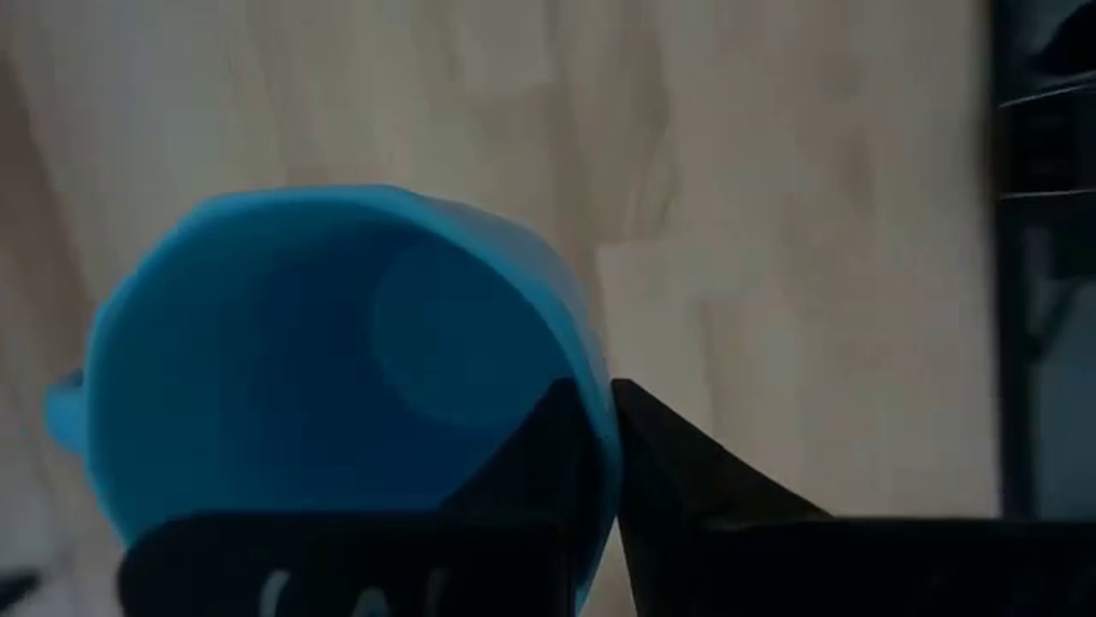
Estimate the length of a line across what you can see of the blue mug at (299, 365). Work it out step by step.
Actual size ~ 8.5 cm
Edge pixels: (86, 358), (606, 377)
Apparent size = sqrt((606 - 86)**2 + (377 - 358)**2) = 520 px
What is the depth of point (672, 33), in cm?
25.7
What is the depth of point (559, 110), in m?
0.261
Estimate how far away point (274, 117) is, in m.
0.259
